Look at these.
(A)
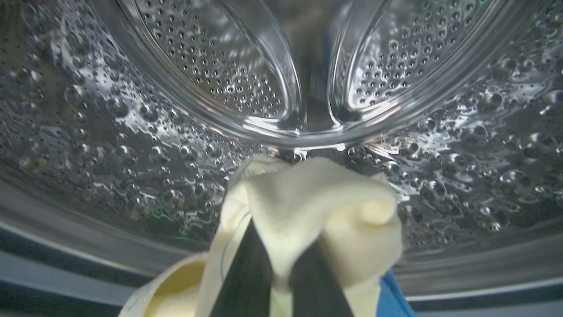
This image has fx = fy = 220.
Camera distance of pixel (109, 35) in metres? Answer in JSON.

{"estimate_m": 0.255}

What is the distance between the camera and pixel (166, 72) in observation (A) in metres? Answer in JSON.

{"estimate_m": 0.317}

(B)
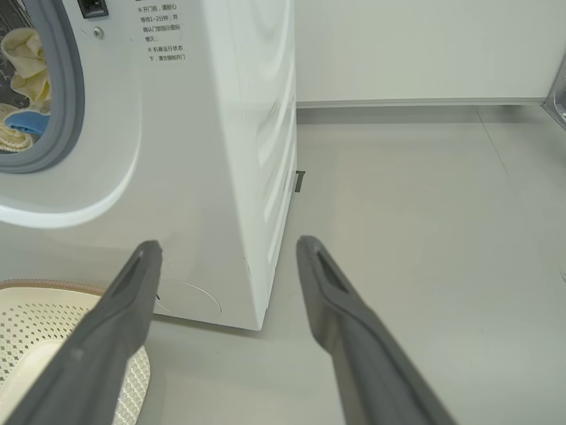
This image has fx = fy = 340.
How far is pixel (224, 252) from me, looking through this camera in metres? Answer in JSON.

{"estimate_m": 0.381}

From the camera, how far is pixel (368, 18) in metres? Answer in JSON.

{"estimate_m": 0.722}

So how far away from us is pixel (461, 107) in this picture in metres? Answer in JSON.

{"estimate_m": 0.939}

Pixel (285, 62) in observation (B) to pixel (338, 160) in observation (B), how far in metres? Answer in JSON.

{"estimate_m": 0.333}

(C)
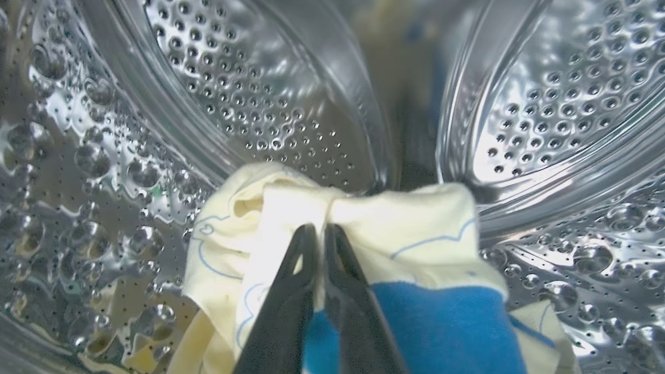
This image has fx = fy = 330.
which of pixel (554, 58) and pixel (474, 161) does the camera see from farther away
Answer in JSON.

{"estimate": "pixel (474, 161)"}

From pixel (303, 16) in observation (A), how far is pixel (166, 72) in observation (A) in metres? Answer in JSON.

{"estimate_m": 0.209}

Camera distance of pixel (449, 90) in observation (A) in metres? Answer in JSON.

{"estimate_m": 0.291}

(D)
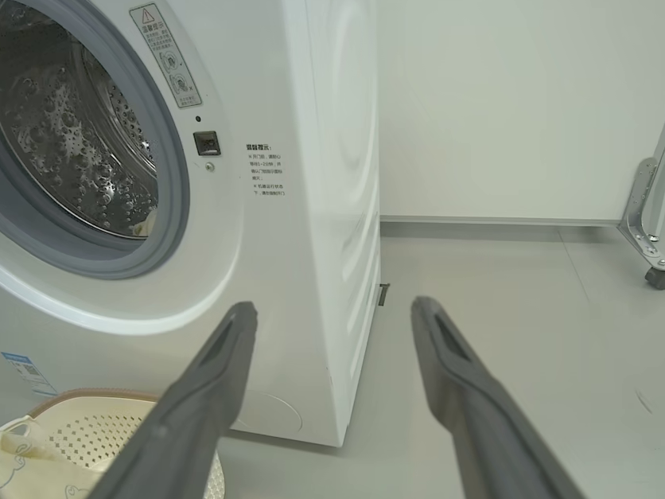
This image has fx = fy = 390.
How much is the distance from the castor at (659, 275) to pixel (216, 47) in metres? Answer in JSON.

{"estimate_m": 0.921}

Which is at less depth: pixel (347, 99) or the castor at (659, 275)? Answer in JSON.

{"estimate": "pixel (347, 99)"}

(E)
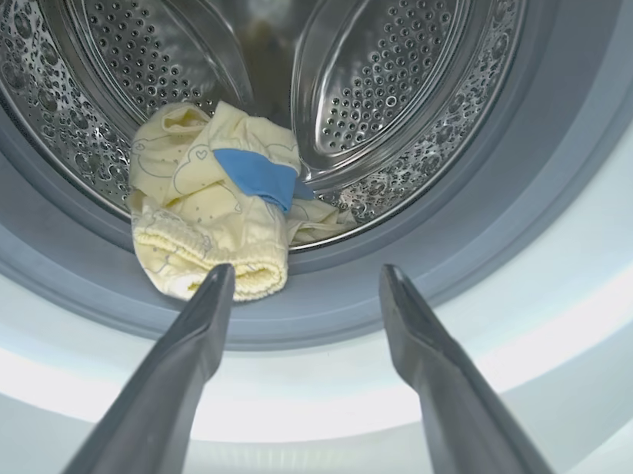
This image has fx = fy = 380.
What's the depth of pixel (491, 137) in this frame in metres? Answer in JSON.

{"estimate_m": 0.201}

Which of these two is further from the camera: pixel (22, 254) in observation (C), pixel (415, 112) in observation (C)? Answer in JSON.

{"estimate": "pixel (415, 112) in observation (C)"}

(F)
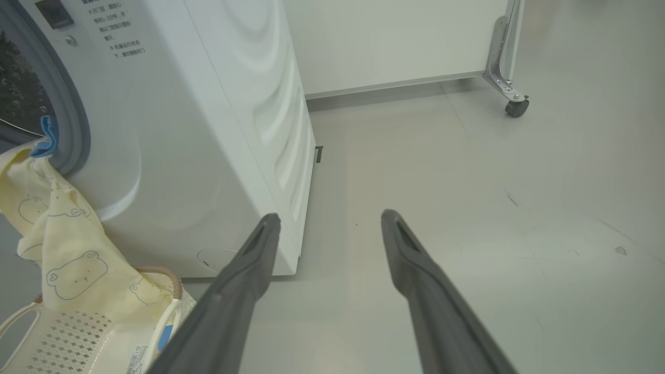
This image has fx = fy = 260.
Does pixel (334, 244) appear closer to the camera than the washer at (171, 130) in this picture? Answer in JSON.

{"estimate": false}

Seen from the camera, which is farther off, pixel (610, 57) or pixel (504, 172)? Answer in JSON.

{"estimate": "pixel (610, 57)"}

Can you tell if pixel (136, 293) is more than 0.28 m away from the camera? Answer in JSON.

{"estimate": true}

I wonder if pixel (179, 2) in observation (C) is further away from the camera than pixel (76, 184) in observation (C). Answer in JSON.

{"estimate": true}

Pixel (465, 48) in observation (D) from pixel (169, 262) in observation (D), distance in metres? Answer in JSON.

{"estimate_m": 0.670}

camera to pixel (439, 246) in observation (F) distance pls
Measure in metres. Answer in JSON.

{"estimate_m": 0.495}

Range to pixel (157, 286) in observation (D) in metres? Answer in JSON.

{"estimate_m": 0.477}

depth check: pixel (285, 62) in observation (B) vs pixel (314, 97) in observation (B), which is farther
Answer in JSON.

{"estimate": "pixel (314, 97) in observation (B)"}

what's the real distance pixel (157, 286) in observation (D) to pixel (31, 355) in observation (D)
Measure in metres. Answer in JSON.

{"estimate_m": 0.318}

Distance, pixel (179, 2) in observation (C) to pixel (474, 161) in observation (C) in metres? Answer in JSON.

{"estimate_m": 0.287}

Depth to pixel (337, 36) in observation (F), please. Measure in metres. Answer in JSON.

{"estimate_m": 0.702}

